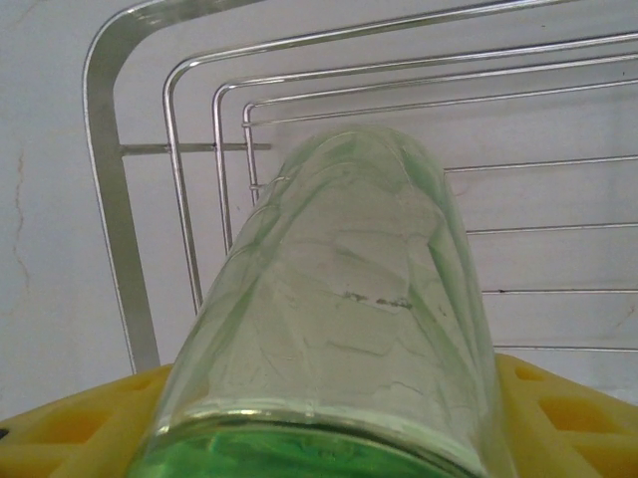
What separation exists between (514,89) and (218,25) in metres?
0.156

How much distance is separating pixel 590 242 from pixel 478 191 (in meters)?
0.063

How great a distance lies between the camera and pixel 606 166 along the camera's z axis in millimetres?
190

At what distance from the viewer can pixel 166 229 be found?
0.788ft

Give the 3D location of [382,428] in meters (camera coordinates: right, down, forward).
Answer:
(0.009, 0.028, 0.058)

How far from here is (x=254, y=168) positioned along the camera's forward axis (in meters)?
0.222

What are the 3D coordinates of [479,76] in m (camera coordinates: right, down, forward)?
(0.078, -0.079, 0.190)

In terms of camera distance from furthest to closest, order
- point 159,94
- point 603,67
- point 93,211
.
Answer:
point 93,211 > point 159,94 > point 603,67

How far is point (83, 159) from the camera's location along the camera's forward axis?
240 mm

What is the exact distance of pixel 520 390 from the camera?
70mm

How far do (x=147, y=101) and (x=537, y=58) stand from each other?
207 mm

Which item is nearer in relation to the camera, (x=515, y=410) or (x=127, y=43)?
(x=515, y=410)

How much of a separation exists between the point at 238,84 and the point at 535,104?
150 mm

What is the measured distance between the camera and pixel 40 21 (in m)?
0.225

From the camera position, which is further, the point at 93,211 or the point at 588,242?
the point at 93,211

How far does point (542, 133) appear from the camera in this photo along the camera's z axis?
7.53 inches

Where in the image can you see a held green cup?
[349,299]

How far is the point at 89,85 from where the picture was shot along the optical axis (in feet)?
0.361
